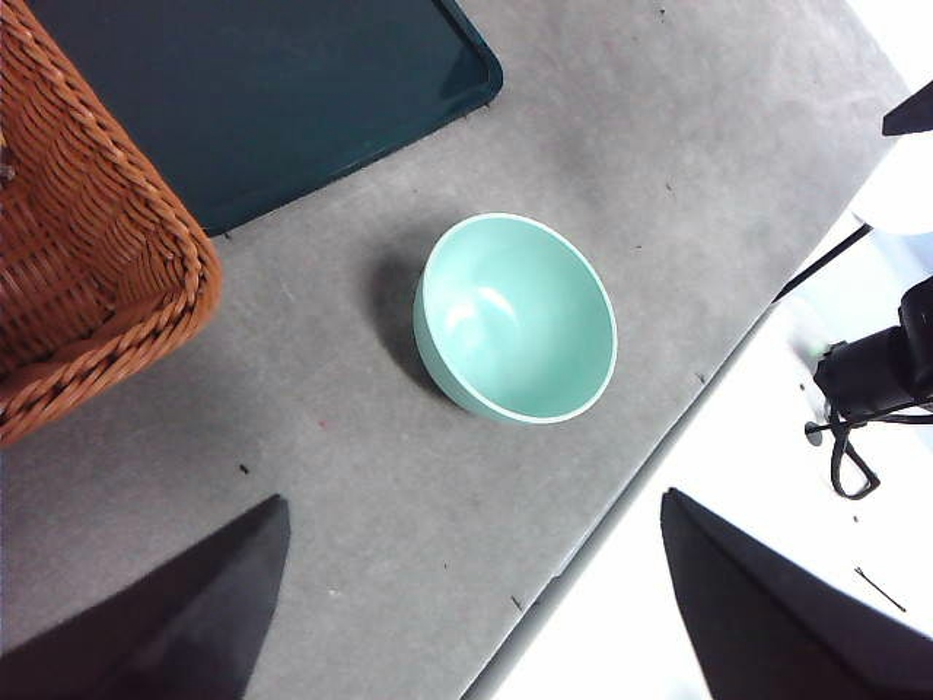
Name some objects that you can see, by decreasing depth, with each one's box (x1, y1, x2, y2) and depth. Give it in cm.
- mint green bowl: [414, 213, 617, 424], 41.0 cm
- dark green tray: [31, 0, 503, 235], 37.3 cm
- brown wicker basket: [0, 0, 222, 446], 29.7 cm

